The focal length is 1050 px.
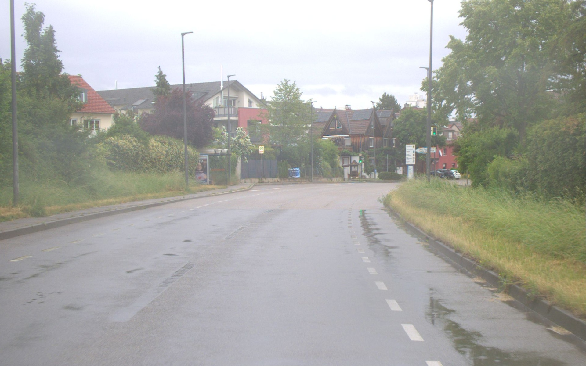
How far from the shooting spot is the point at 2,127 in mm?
32146

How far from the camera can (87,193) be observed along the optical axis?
120 ft

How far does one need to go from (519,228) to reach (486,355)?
9.12 m

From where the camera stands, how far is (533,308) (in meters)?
11.3

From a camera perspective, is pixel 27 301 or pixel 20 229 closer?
pixel 27 301

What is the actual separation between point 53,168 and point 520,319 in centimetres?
2841

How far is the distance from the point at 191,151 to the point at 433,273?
5262cm

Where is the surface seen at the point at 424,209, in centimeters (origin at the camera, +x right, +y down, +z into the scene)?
(393, 87, 3079)

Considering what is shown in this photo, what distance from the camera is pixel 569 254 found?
13.9m

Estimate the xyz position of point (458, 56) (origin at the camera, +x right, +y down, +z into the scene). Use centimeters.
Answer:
(840, -614, 5247)

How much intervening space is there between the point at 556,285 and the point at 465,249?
20.5 feet

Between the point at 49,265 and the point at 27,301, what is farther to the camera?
the point at 49,265

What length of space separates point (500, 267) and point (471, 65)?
38.9 m

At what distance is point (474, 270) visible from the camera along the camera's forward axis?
1608cm

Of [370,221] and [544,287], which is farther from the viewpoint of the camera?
[370,221]

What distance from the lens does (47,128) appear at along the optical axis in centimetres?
3771

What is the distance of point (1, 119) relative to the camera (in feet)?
107

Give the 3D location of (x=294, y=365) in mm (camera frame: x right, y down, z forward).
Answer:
(26, 1435, 8114)

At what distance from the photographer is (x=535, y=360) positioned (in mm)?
8502

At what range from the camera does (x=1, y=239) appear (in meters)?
19.7

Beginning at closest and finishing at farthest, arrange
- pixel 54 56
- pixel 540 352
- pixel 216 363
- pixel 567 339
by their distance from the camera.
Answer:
pixel 216 363 < pixel 540 352 < pixel 567 339 < pixel 54 56

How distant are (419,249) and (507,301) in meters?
7.58

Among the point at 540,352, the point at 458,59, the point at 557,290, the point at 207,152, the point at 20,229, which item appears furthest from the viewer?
the point at 207,152
